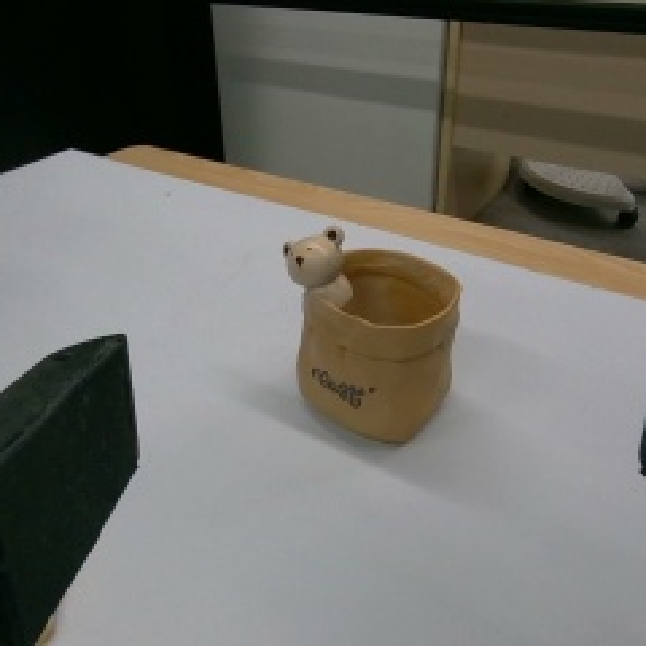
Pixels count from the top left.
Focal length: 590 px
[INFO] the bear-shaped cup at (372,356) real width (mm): 74
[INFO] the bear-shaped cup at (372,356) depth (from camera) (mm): 273
